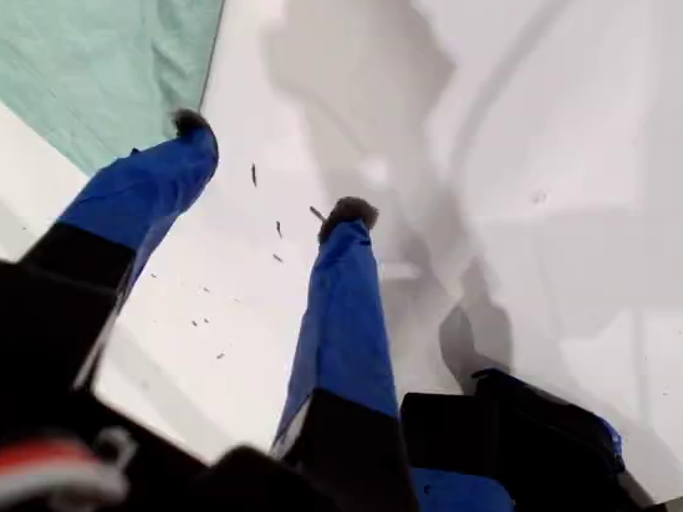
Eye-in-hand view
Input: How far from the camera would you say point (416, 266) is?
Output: 11.7 inches
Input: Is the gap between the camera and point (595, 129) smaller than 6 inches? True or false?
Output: false
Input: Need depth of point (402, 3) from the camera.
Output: 9.3 inches
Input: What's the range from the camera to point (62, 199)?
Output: 13.8 inches
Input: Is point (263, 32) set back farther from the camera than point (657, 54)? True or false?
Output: true
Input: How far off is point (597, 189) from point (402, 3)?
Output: 4.0 inches
